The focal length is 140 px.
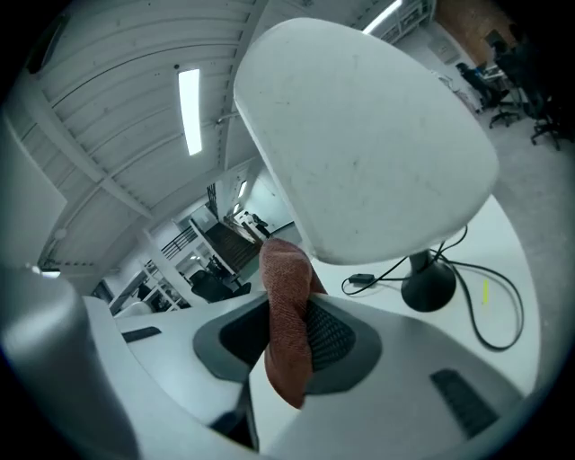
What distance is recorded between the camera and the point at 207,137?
6.479 feet

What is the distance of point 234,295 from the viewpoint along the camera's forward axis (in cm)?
198.2

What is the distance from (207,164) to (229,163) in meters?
0.67

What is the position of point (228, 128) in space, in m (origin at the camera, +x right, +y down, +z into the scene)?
(-1.031, -1.662, 1.929)

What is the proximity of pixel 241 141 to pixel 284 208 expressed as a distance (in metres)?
2.49

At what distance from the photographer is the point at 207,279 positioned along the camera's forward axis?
75.13 inches

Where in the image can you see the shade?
(359, 144)

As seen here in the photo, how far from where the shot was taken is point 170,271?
2.12 metres

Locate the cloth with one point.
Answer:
[287, 332]

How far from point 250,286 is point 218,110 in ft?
9.22

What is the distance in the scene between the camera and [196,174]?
8.522 feet

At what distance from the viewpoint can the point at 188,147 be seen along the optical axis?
55.25 inches

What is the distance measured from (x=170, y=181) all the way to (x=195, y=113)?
1.69 m

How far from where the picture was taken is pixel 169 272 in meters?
2.09

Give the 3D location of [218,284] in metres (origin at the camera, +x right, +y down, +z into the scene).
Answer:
(-1.144, 0.959, 1.978)

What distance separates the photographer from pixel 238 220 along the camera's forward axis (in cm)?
521.0
